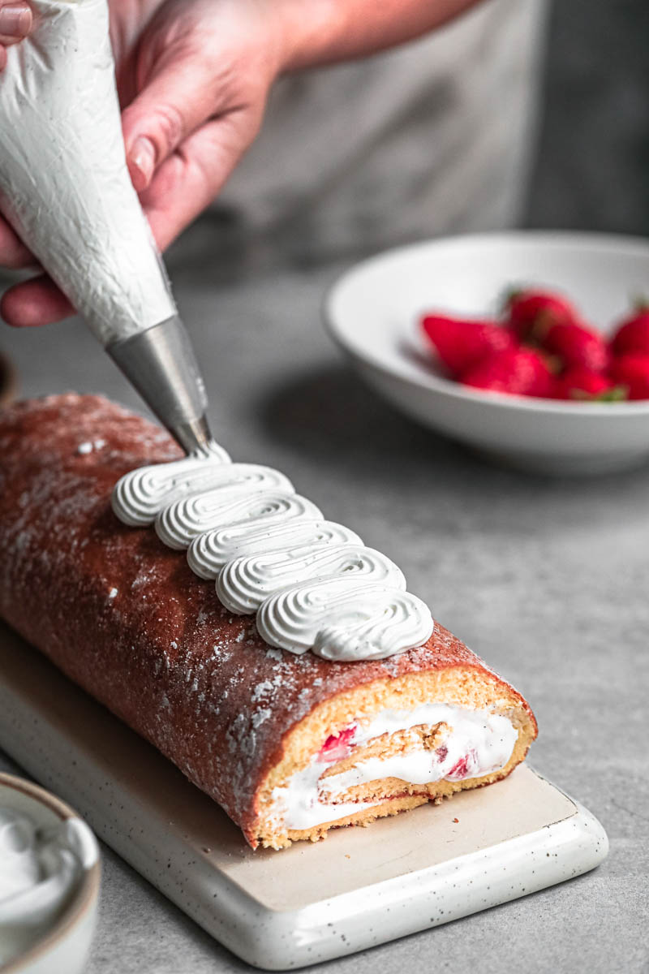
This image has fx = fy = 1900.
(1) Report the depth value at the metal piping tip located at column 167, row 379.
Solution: 62.9 cm or so.
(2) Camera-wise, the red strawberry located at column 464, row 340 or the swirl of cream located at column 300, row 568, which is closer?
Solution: The swirl of cream is nearer.
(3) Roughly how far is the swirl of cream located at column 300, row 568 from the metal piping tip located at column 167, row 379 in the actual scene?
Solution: roughly 9.2 cm
